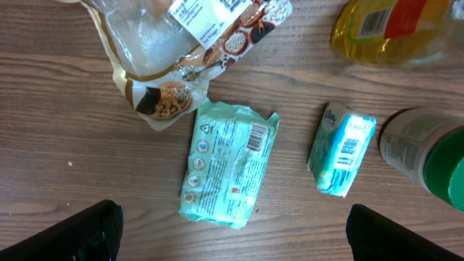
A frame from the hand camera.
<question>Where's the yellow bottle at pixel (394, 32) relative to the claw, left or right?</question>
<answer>Right</answer>
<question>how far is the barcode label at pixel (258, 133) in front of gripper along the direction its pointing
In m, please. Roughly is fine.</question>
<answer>0.12 m</answer>
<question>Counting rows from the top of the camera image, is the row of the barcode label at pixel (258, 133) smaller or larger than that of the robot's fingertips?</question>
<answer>Smaller</answer>
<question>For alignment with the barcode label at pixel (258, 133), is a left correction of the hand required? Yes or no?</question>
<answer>No</answer>
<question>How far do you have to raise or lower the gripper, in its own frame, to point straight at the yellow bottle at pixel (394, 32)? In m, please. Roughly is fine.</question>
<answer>Up: 0.06 m</answer>
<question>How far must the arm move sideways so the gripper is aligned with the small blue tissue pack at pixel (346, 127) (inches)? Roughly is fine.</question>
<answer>Right: 4 in</answer>
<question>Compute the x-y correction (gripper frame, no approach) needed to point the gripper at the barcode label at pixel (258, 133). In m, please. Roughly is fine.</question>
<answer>Right: 0.02 m, down: 0.03 m</answer>
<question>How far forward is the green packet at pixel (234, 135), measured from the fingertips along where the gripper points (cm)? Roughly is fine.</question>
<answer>12 cm</answer>
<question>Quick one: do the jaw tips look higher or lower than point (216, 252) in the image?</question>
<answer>Higher</answer>
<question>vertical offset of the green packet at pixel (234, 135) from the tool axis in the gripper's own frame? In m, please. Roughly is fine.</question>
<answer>Down: 0.03 m</answer>
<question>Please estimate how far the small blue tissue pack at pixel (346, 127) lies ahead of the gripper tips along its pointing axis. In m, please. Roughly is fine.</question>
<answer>0.10 m</answer>
